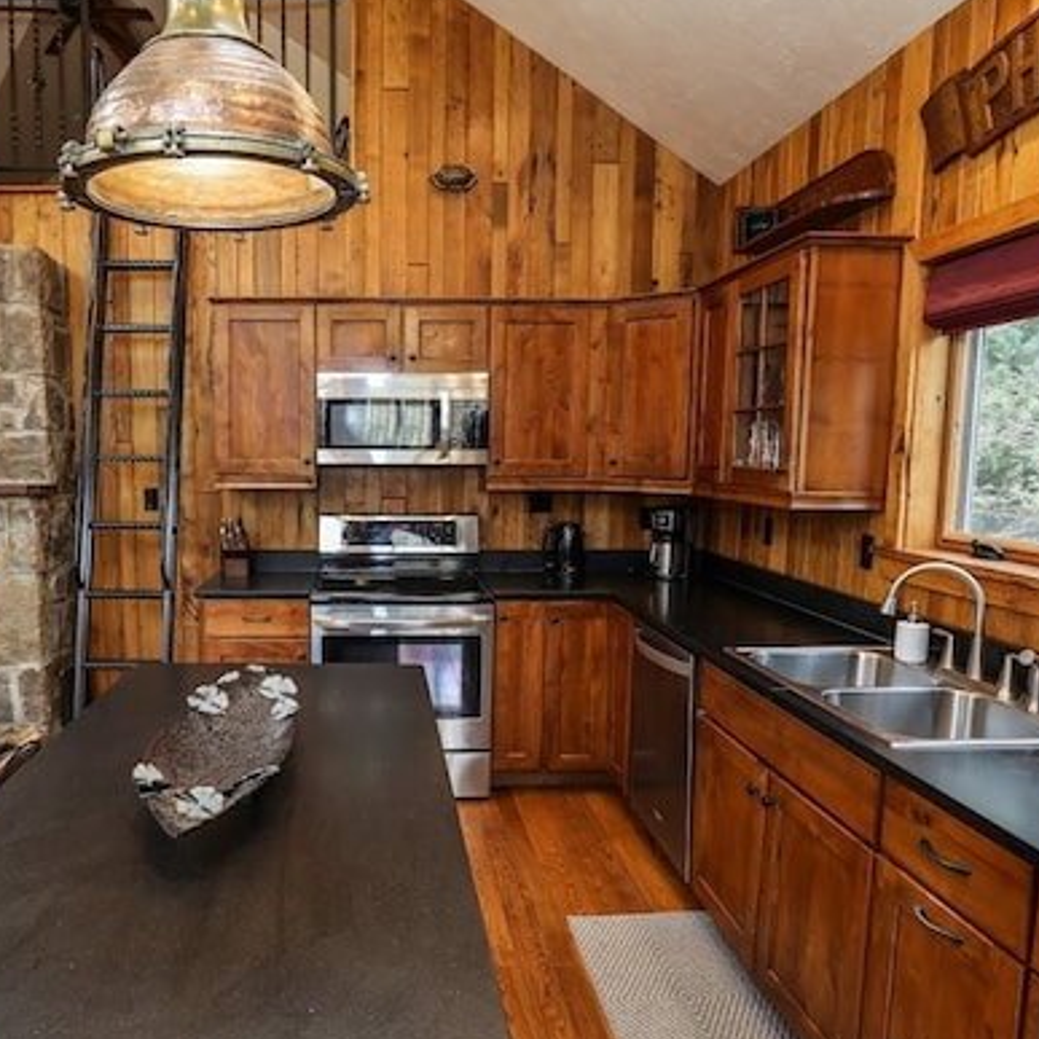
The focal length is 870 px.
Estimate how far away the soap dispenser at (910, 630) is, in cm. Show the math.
Endpoints: (915, 603), (910, 664)
Physical span ≈ 17.2 cm
Span in pixels = √((915 − 910)² + (664 − 603)²) = 61 px
Distance = focal length × physical span ÷ span in pixels = 870 × 17.2 ÷ 61 = 245.3 cm
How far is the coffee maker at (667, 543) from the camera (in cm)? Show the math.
Endpoints: (668, 504), (667, 581)
Physical span ≈ 36.1 cm
Span in pixels = √((668 − 667)² + (581 − 504)²) = 77 px
Distance = focal length × physical span ÷ span in pixels = 870 × 36.1 ÷ 77 = 407.9 cm
